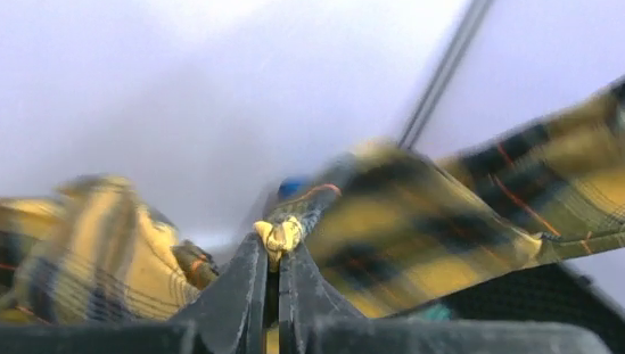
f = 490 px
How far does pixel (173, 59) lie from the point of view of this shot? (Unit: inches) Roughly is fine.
27 in.
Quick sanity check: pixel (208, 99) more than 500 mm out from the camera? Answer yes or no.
Yes.
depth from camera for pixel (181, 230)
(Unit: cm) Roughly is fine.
92 cm.
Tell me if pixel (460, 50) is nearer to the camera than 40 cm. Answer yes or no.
No.
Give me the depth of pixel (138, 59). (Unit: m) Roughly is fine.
0.65 m.
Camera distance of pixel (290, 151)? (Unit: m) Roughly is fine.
0.94 m.
